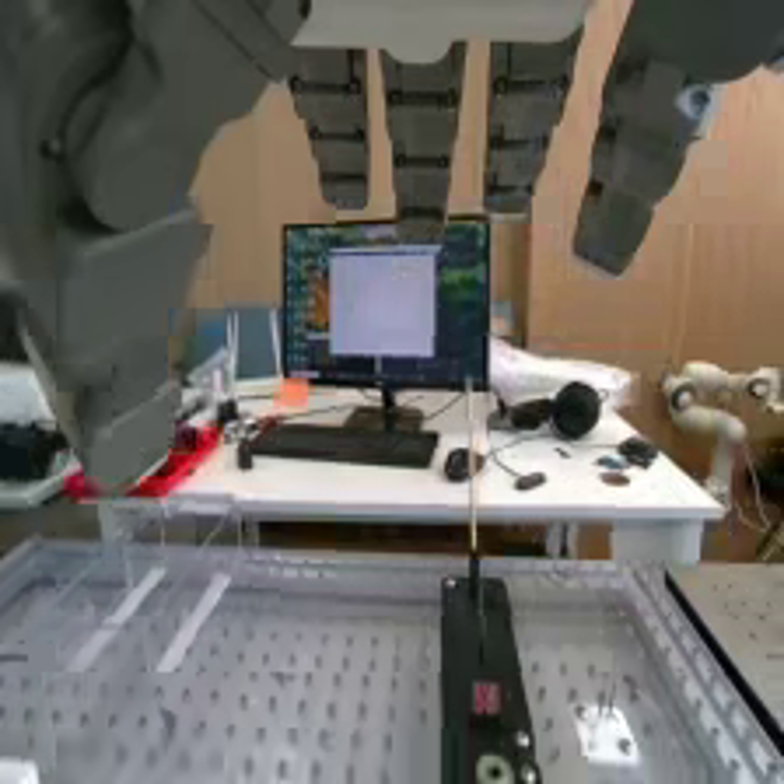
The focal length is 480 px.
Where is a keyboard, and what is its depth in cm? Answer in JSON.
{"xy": [299, 442], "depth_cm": 112.5}
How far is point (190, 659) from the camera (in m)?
0.445
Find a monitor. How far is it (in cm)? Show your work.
Location: (362, 306)
Edges: (285, 304), (488, 304)
Size in pixels = 488 − 285 = 203 px
Real size ≈ 53.9 cm
Depth = focal length × real size ÷ size in pixels = 480 × 53.9 ÷ 203 = 127.4 cm
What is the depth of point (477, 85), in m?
2.686
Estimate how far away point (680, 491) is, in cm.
89.9
